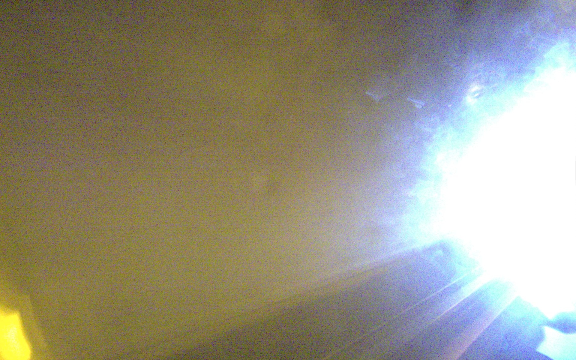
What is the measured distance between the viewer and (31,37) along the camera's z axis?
2.00m

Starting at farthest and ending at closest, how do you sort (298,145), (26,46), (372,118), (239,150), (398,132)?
(398,132)
(372,118)
(298,145)
(239,150)
(26,46)

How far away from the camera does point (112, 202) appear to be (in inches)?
90.9

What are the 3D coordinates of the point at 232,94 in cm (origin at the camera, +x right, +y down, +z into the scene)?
(-52, -81, 303)

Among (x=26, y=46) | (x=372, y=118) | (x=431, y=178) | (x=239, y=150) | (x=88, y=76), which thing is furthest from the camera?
(x=431, y=178)

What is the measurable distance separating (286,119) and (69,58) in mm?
2098

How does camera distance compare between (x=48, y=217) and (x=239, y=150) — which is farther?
(x=239, y=150)

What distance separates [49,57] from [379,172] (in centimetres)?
430

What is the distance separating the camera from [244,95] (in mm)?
3125

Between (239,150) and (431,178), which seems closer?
(239,150)

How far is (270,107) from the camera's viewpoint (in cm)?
335

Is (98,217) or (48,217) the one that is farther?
(98,217)

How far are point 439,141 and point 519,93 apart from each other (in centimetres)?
585

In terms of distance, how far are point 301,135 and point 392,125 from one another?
2162mm

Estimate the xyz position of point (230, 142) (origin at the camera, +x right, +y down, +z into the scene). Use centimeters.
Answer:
(-54, -34, 303)

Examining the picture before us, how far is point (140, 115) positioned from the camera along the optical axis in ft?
8.11

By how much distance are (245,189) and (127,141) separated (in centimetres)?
121

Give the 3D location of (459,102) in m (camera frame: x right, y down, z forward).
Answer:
(4.02, -1.64, 6.82)

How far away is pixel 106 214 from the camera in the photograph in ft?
7.44

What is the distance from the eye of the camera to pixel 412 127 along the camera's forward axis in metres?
5.53

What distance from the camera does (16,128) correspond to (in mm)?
1993

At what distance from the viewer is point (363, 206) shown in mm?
4525

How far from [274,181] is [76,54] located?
207 centimetres
